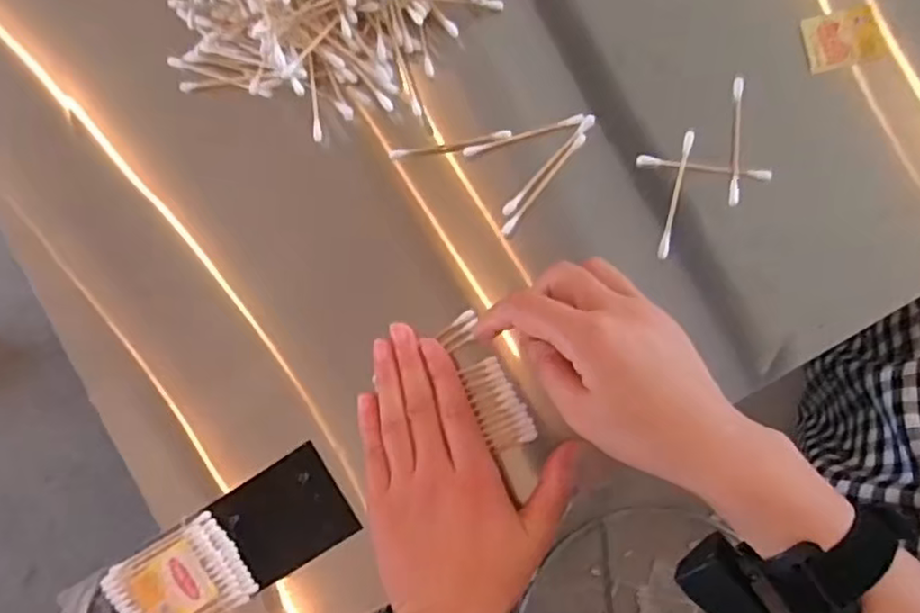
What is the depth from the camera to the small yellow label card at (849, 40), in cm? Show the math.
Edge pixels: (804, 48), (879, 29)
Physical size parallel to the image plane ≈ 4.2 cm
Size in the image = √((879 - 804)² + (48 - 29)²) = 77 px
Focal length ≈ 670 px
Distance = focal length × physical size / size in the image = 670 × 4.2 / 77 = 36.5 cm
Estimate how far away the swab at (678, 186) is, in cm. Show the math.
Edge pixels: (691, 129), (661, 259)
Physical size parallel to the image plane ≈ 7.4 cm
Size in the image = √((691 - 661)² + (259 - 129)²) = 133 px
Distance = focal length × physical size / size in the image = 670 × 7.4 / 133 = 37.3 cm
